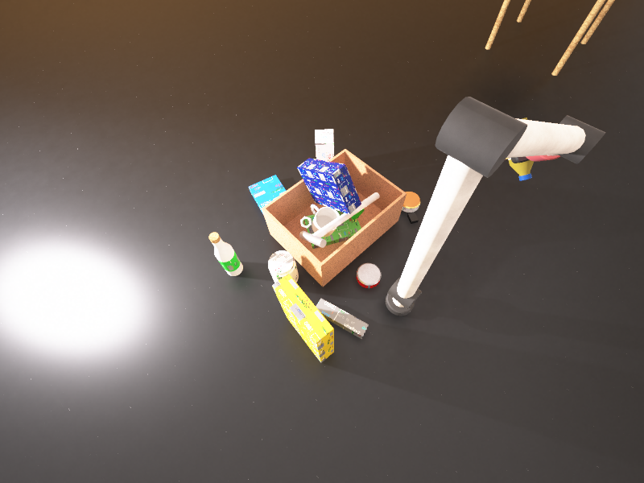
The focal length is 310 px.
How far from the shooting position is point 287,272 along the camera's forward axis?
1003 mm

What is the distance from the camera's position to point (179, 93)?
167.1 centimetres

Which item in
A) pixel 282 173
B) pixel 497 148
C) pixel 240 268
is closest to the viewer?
pixel 497 148

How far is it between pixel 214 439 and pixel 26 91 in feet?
6.879

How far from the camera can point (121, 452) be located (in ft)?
2.875

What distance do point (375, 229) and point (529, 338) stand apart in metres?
0.591

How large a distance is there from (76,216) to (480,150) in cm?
151.0

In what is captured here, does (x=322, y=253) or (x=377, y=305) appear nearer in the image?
(x=377, y=305)

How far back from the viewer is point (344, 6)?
2075 mm

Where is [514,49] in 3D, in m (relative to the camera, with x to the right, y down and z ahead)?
(1.084, -1.079, 1.764)

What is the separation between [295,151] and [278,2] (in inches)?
55.90

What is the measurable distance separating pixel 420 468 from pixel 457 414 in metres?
0.177

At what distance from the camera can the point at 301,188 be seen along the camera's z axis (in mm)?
1143

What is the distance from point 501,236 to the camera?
1175 millimetres

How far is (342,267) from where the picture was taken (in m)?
1.113

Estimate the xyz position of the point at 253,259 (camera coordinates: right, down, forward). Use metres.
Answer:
(-0.255, 0.067, 1.163)

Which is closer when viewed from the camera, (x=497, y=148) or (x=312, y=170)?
(x=497, y=148)

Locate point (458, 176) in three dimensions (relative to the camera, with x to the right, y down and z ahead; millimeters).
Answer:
(187, -89, 431)

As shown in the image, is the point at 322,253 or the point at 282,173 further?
the point at 282,173

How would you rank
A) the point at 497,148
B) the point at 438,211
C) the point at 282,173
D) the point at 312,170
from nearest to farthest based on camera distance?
the point at 497,148 < the point at 438,211 < the point at 312,170 < the point at 282,173

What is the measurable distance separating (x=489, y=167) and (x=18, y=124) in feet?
7.161

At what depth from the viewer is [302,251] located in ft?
3.317

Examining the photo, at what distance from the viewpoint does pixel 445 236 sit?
1.923 ft
